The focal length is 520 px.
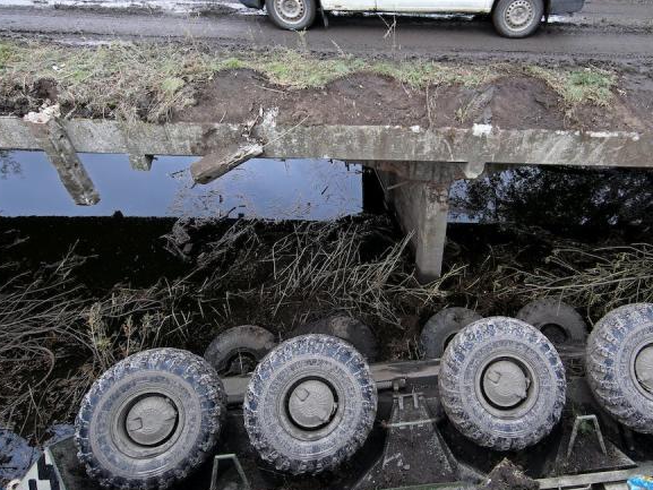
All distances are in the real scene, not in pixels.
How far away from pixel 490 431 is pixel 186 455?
7.07ft

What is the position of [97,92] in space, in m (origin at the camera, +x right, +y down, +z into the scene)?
(-2.13, -1.47, 5.21)

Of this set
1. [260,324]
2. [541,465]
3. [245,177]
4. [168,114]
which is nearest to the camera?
[541,465]

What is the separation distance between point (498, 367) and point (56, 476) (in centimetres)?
324

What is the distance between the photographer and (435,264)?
626 centimetres

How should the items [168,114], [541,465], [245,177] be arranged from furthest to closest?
[245,177], [168,114], [541,465]

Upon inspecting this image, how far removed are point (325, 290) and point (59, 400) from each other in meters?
2.89

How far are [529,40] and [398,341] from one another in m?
4.26

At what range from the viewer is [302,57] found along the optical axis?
5.57 metres

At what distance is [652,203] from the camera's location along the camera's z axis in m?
7.01

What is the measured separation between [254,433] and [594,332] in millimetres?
2726

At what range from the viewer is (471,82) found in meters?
5.01

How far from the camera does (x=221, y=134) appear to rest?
4.99 meters

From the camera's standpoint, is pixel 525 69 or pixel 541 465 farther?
pixel 525 69

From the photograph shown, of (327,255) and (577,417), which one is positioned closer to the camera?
(577,417)

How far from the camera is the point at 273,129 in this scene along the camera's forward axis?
496 cm

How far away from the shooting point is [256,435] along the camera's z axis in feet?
12.5

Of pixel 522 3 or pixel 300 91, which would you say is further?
pixel 522 3

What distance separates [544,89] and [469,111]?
0.90 metres

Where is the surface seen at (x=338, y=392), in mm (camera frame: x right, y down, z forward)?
(113, 1074, 3897)

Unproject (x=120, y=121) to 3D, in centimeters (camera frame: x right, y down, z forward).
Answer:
(-187, -116, 507)

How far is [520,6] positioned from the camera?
6265mm

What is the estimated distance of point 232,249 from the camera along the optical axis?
699 cm
